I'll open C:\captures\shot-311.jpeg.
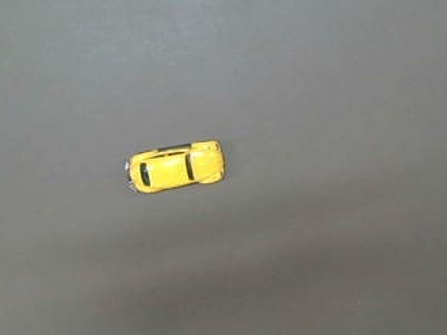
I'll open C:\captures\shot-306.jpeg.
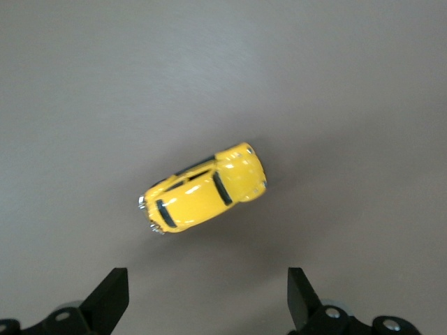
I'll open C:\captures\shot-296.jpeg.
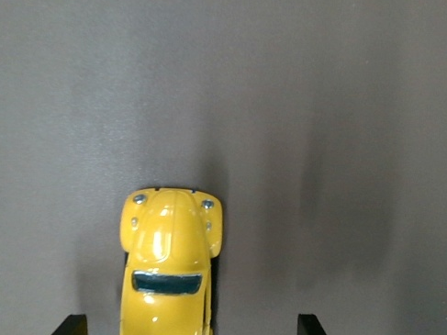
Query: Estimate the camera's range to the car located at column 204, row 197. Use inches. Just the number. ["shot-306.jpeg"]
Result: 8.4
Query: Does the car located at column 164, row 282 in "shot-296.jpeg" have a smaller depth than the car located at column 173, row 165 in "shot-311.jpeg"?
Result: yes
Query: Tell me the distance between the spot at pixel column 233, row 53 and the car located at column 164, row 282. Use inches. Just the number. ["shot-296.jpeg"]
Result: 4.4
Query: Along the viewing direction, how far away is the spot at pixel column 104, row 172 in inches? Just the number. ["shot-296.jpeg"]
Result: 6.8
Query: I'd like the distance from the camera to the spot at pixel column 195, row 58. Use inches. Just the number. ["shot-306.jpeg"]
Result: 8.7
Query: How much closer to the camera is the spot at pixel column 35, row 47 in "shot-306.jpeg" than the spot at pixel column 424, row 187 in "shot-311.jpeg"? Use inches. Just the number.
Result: 16.0
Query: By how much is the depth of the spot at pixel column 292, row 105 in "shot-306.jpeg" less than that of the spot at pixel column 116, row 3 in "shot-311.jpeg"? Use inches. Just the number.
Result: 13.6
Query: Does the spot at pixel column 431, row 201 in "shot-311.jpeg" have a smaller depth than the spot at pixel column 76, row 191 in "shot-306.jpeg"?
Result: no
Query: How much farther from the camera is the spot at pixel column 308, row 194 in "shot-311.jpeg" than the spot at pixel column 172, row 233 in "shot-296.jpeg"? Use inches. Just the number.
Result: 18.1
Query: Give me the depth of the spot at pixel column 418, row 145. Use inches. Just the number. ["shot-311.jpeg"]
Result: 24.1
